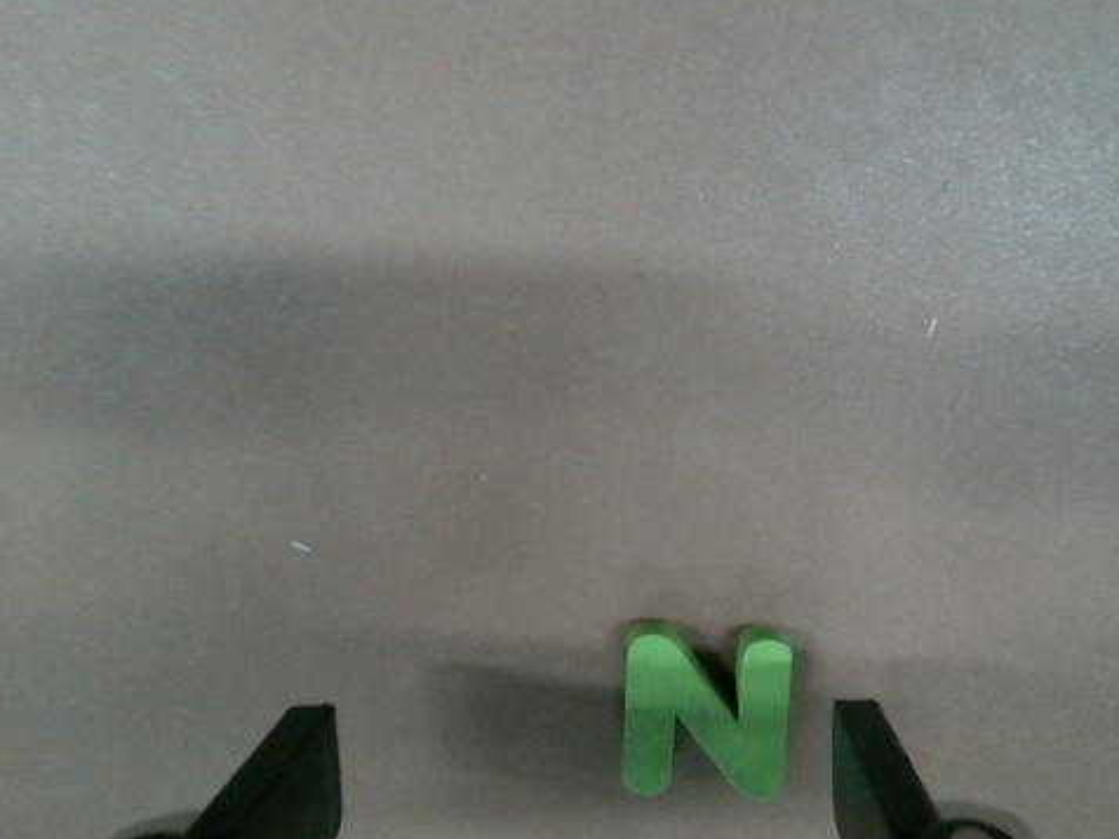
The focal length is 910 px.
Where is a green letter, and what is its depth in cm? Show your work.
Pixel: (668, 689)
Opposite edges: (625, 707), (785, 714)
Apparent size = √((785 − 625)² + (714 − 707)²) = 160 px
Actual size ≈ 2.9 cm
Depth = focal length × actual size / apparent size = 910 × 2.9 / 160 = 16.5 cm
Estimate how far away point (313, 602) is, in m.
0.17
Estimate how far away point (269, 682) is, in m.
0.17
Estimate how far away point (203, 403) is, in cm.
16.5
